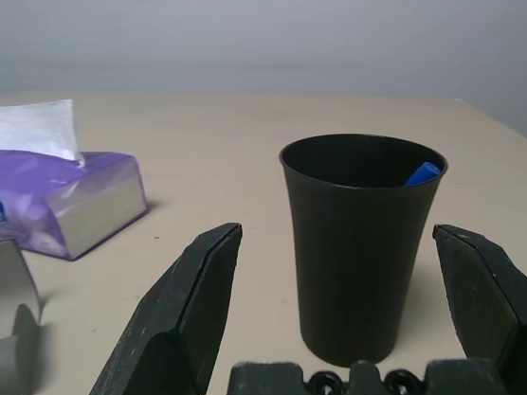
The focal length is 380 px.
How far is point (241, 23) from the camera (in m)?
1.152
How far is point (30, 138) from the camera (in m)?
0.334
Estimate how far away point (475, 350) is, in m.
0.093
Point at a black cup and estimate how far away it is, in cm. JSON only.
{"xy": [360, 242], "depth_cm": 17.1}
